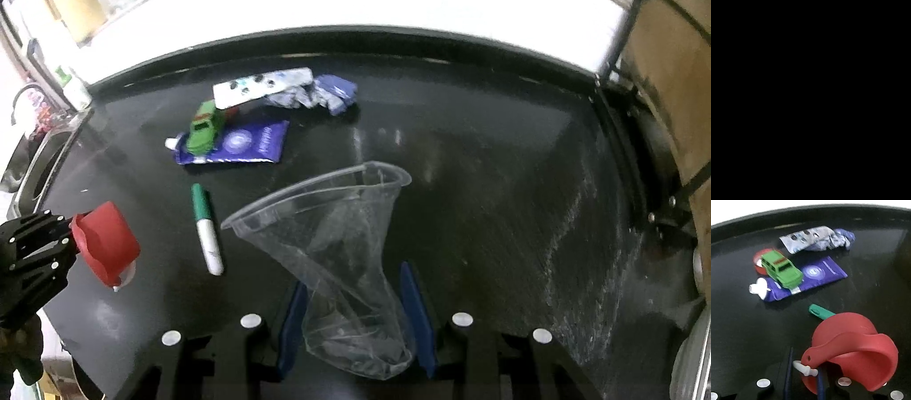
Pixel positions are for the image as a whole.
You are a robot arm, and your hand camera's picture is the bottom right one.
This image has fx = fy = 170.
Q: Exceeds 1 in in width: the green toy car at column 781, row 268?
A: Yes.
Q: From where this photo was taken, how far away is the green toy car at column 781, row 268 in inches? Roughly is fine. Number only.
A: 9
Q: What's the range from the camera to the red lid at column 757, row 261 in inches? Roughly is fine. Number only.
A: 10
